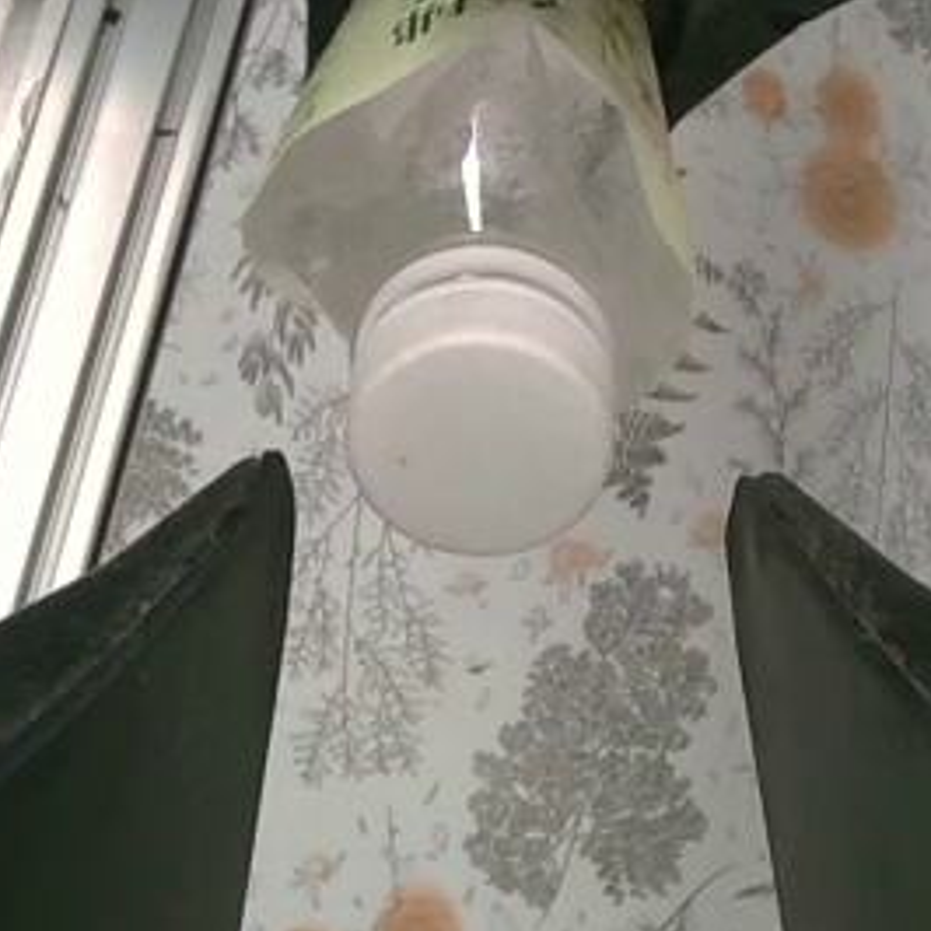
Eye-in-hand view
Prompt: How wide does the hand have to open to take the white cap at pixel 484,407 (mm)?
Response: 28 millimeters

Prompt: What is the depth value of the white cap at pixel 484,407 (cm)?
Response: 15 centimeters

